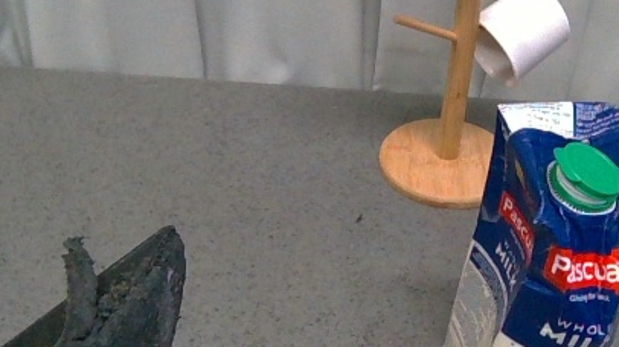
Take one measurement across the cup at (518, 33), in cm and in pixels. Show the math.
Physical span ≈ 6.4 cm
Endpoints: (493, 3), (542, 60)
Span in pixels = √((542 − 493)² + (60 − 3)²) = 75 px
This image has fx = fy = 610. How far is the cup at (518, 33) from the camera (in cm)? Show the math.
Depth = focal length × physical span / span in pixels = 610 × 6.4 / 75 = 52.1 cm
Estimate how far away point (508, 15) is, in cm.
51.0
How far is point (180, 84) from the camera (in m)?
0.69
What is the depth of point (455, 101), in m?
0.55
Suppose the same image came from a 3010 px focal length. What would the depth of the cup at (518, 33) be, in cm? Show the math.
Depth = focal length × physical span / span in pixels = 3010 × 6.4 / 75 = 256.9 cm
